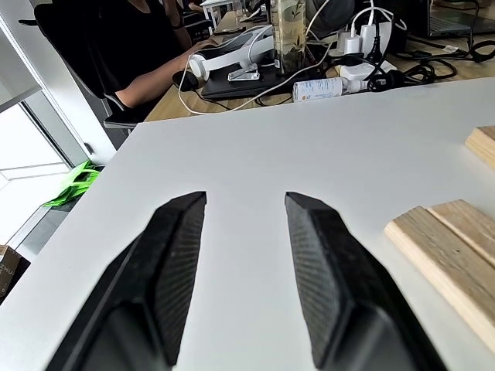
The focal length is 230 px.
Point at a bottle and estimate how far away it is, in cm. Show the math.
Position in the image: (326, 88)
Opposite edges: (293, 92), (366, 83)
Span in pixels = sqrt((366 - 293)^2 + (92 - 83)^2) = 74 px
Physical span ≈ 14.1 cm
Depth = focal length * physical span / span in pixels = 230 * 14.1 / 74 = 43.8 cm
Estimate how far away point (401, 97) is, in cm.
41.1
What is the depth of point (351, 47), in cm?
51.6
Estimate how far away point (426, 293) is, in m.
0.178
